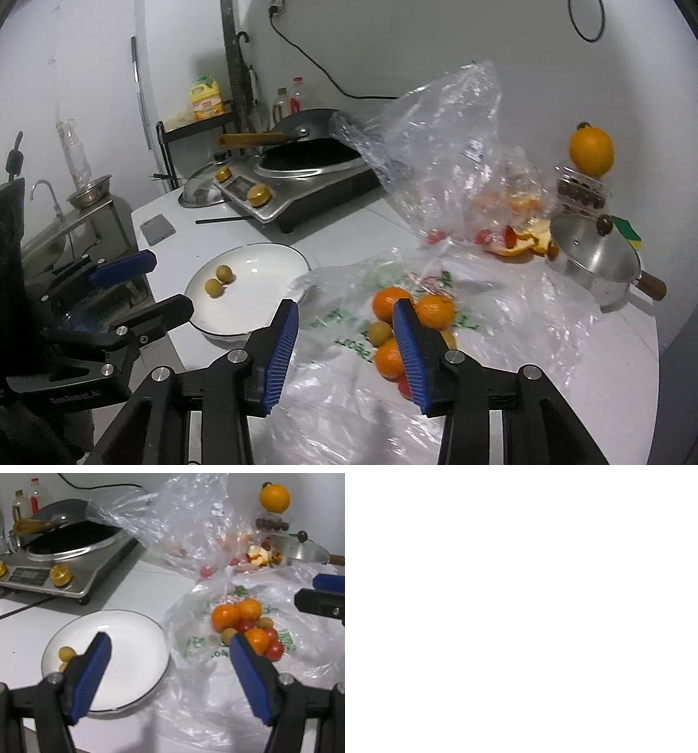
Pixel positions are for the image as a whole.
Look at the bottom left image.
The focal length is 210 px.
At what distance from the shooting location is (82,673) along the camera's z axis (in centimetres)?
8.2

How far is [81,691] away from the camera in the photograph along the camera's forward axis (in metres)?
0.076

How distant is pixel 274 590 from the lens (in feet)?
1.080

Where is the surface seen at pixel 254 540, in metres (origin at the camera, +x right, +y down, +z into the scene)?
(0.229, -0.193, 0.527)

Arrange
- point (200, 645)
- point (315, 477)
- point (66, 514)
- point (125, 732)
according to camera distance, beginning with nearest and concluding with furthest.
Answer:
point (125, 732) < point (200, 645) < point (66, 514) < point (315, 477)

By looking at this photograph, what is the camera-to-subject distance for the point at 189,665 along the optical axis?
22.9cm

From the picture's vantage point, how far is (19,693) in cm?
6.8

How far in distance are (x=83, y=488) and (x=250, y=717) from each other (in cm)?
80.1

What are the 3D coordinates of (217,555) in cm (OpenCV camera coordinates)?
(9.7, -11.9, 43.0)

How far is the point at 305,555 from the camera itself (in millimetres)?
415

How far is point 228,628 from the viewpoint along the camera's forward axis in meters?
0.306

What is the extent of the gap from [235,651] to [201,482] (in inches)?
15.26

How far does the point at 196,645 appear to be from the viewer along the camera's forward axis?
306 mm

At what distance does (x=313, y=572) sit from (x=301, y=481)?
1.629ft

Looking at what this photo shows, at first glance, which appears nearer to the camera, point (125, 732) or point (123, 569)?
point (125, 732)

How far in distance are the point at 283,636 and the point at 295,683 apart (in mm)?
272

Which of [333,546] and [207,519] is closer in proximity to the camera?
[207,519]
